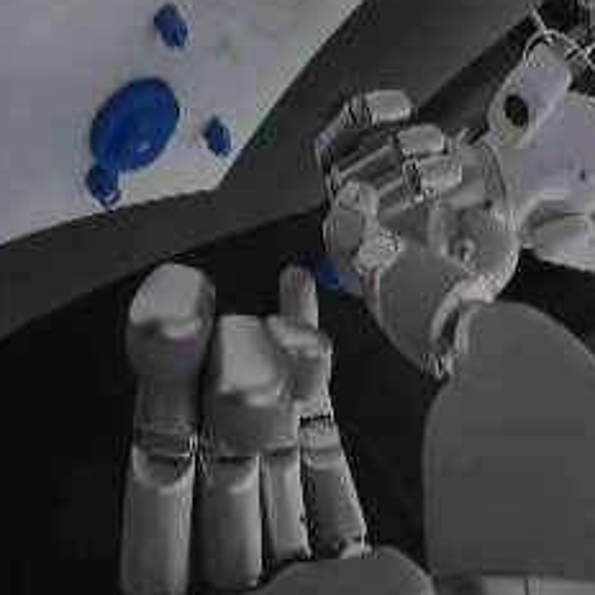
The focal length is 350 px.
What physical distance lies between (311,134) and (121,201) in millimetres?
275

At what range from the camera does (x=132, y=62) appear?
0.176m

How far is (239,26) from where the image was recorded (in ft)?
0.691

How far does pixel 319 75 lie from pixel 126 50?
0.746 ft

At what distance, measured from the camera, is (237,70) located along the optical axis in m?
0.248

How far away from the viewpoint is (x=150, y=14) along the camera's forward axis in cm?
15.8

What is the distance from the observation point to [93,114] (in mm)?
184

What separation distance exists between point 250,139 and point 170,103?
0.163 m

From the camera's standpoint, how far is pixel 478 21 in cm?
43.3

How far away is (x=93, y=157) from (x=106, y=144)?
2.5 centimetres

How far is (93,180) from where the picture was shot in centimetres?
21.8

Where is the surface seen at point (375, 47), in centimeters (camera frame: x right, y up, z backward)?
(7.9, 23.3, -35.7)

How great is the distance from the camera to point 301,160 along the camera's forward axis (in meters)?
0.519

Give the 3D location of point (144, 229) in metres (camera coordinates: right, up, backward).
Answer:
(-0.164, 0.060, -0.356)

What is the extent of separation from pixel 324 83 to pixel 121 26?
25.7 cm

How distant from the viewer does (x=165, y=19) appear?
0.530 feet

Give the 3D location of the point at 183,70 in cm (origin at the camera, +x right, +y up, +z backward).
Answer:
(-7.9, 12.0, -21.1)

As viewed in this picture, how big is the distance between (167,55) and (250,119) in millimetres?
134
